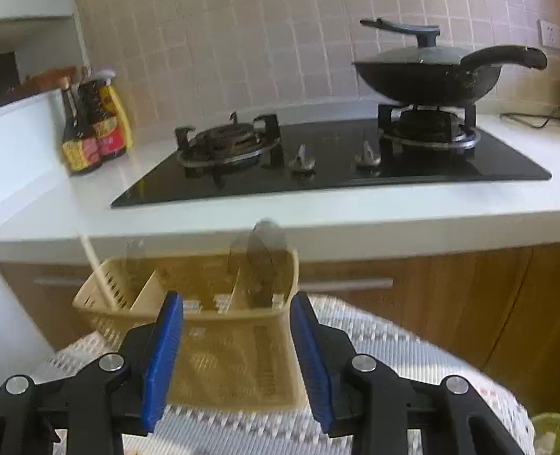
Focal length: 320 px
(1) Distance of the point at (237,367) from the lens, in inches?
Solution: The point at (237,367) sits about 9.4 in away.
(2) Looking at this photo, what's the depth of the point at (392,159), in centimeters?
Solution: Roughly 49.1 cm.
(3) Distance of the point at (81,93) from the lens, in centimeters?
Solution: 71.9 cm from the camera.
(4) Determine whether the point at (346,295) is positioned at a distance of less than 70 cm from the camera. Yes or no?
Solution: yes
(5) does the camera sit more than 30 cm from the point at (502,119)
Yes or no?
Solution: yes
